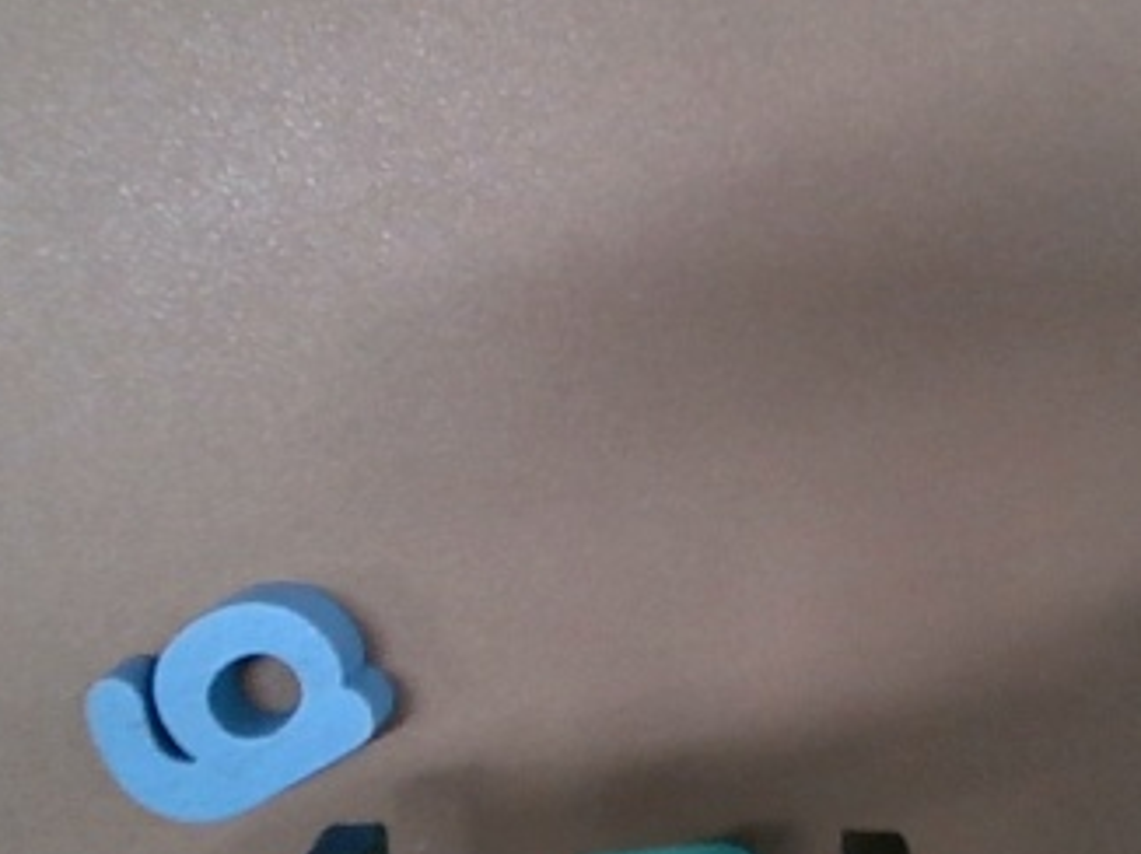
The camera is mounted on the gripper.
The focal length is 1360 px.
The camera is 16.4 centimeters above the work surface.
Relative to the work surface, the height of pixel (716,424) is 0.0 centimeters.
